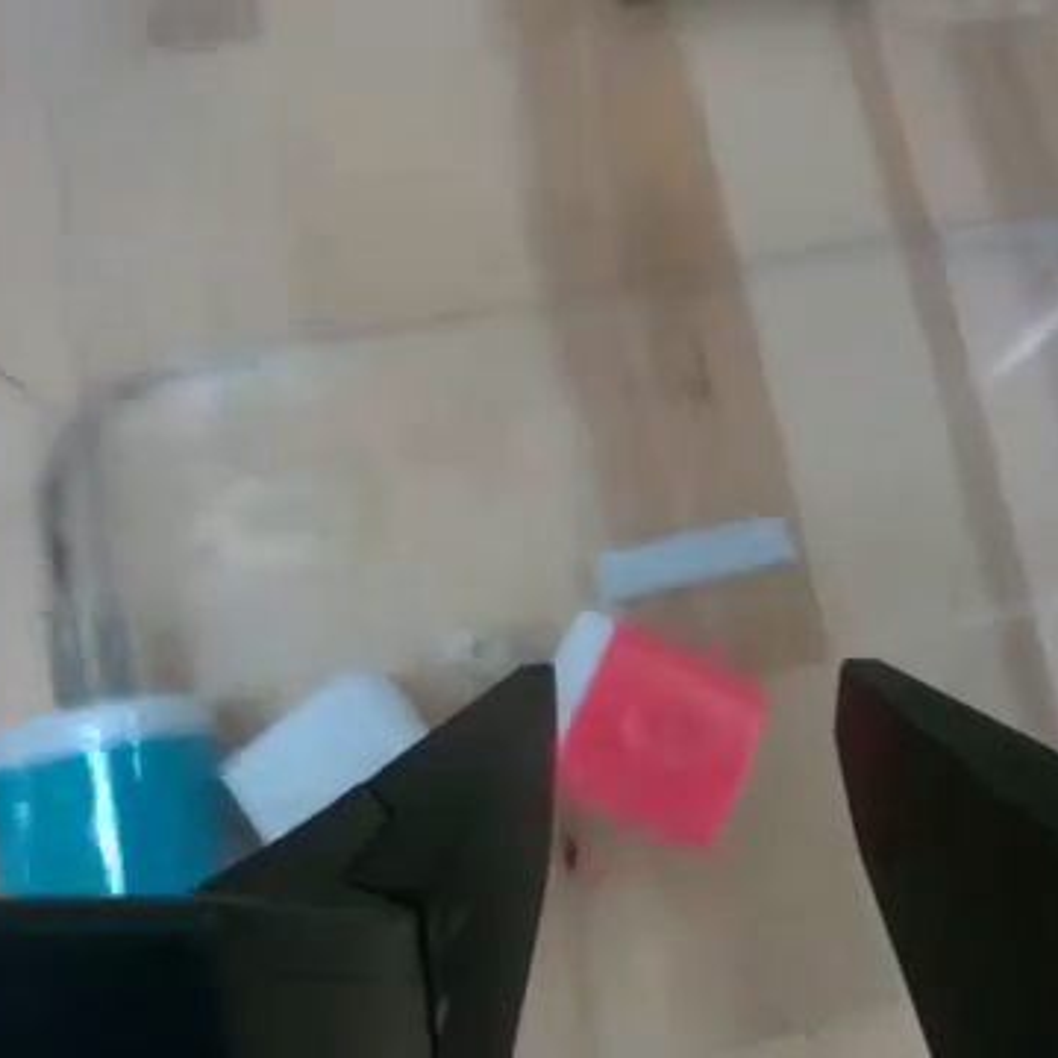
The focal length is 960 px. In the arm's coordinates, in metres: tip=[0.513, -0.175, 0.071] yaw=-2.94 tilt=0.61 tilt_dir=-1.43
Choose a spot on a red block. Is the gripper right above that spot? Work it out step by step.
Red block: pixel (662, 733)
Spot straight below the gripper: (678, 726)
Gap right in the image ≈ -0.002 m
Gap up in the image ≈ -0.001 m
Image right, in the arm's axes = (cos(yaw), sin(yaw)) = (cos(-2.94), sin(-2.94)) = (-0.980, -0.200)
Image up, in the arm's axes = (-sin(yaw), cos(yaw)) = (0.200, -0.980)
Move = gap right · image right + gap up · image up = -0.002 · (-0.980, -0.200) + (-0.001) · (0.200, -0.980) = (0.002, 0.001) m
New position = tip + move = (0.513, -0.175) + (0.002, 0.001) = (0.515, -0.174) m
Distance to move = √(0.002² + 0.001²) = 0.002 m
Lined up (within 0.02 m)? 0.002 < 0.02, so yes
